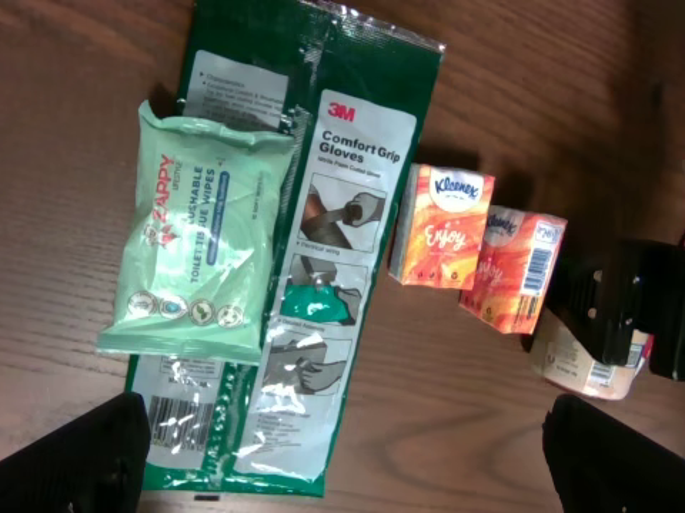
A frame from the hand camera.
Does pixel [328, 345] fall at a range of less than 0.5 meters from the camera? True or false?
True.
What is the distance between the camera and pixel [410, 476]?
Approx. 0.351 meters.
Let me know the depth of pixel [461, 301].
Approx. 0.321 meters.
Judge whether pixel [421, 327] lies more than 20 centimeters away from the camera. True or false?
True.
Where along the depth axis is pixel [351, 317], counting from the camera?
Approx. 0.287 meters.
